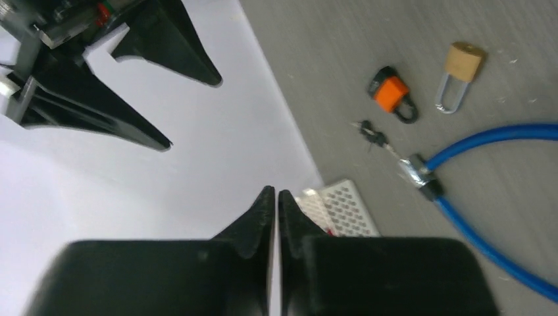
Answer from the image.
Prompt: How wide does the hand have to open to take the orange padlock located at (388, 90)? Answer in inches.
Response: 1.5 inches

Prompt: Roughly how long would you say the orange padlock located at (388, 90) is? Answer in inches.
Response: 2.8 inches

Prompt: Tell me: the brass padlock located at (466, 55) or the orange padlock located at (388, 90), which is nearer the camera?
Response: the brass padlock

